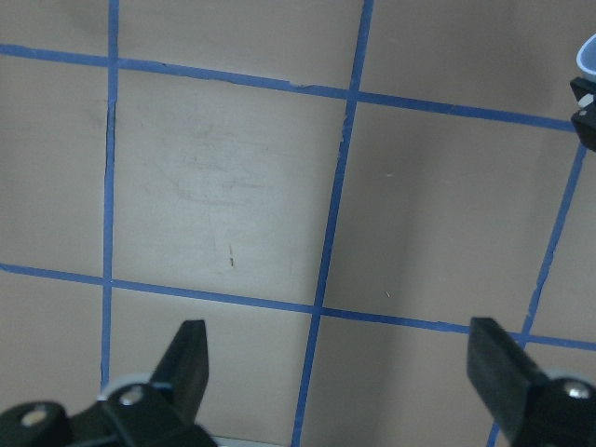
The spot at pixel x=527, y=136 has a depth from the camera of 43.6 cm.
Measured point to point, the spot at pixel x=462, y=377 and the spot at pixel x=527, y=136 are 28.3 cm apart.
From the viewpoint of this photo, the spot at pixel x=331, y=299 is 48.9 cm away.
